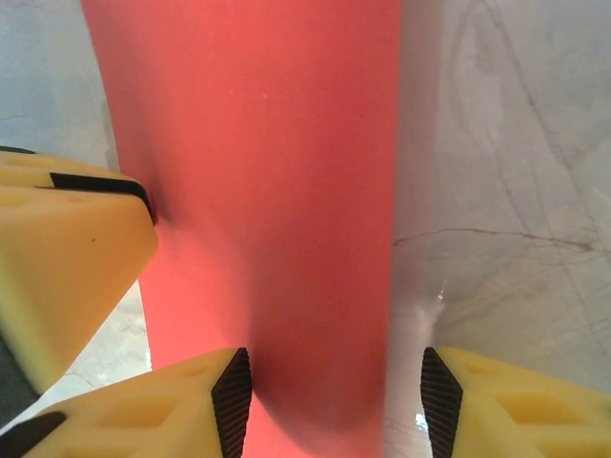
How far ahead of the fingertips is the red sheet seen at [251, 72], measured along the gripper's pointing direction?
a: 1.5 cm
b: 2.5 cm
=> b
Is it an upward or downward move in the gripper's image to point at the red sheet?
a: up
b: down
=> a
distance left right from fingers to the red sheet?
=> left by 1.8 cm
